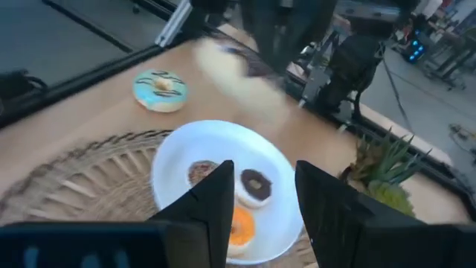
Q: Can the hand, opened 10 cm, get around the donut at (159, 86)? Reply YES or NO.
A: YES.
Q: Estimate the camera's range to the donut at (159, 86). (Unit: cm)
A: 36.3
